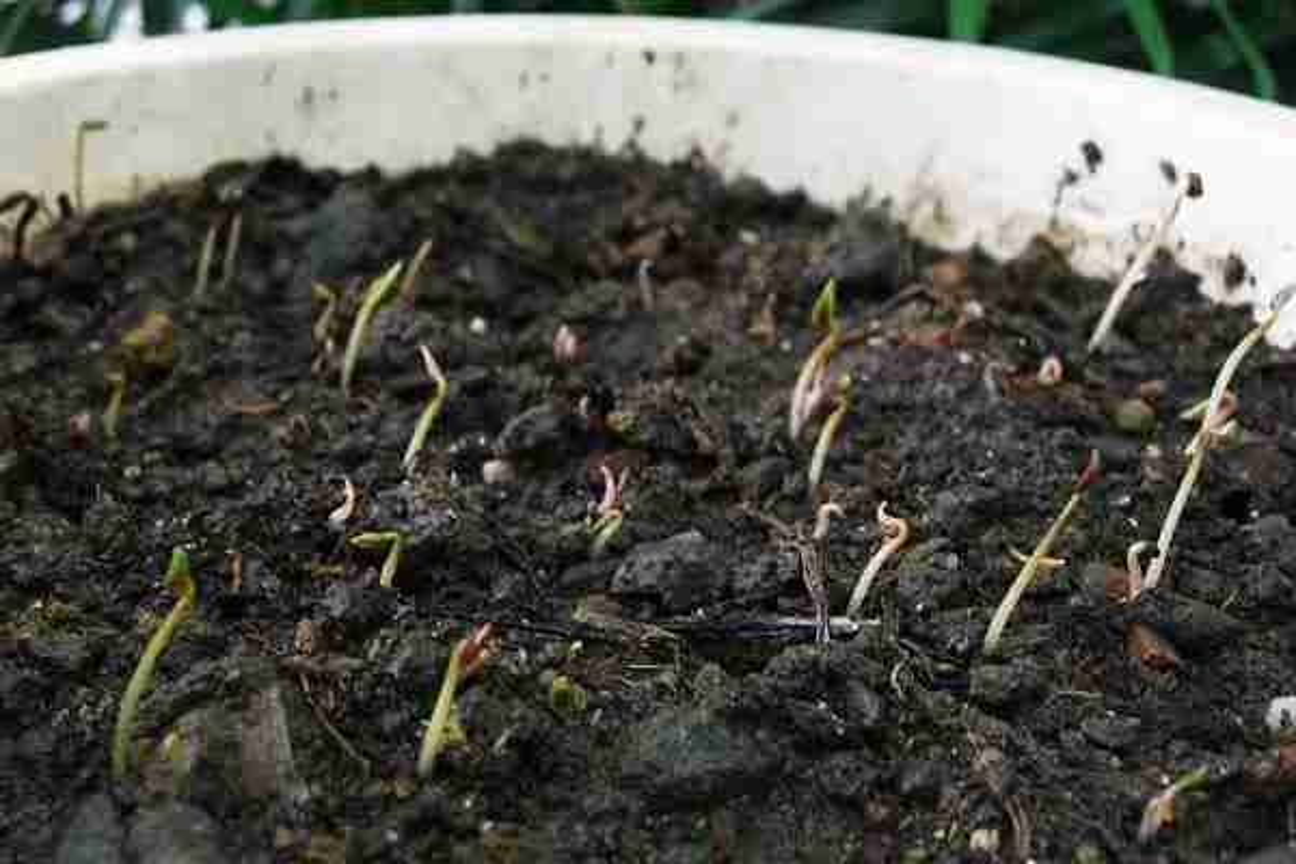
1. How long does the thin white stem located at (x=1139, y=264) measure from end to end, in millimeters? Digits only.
28
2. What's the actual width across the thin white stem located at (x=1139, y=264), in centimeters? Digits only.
0.2
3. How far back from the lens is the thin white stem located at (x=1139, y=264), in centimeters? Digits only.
34.1
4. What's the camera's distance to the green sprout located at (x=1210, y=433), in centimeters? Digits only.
29.6
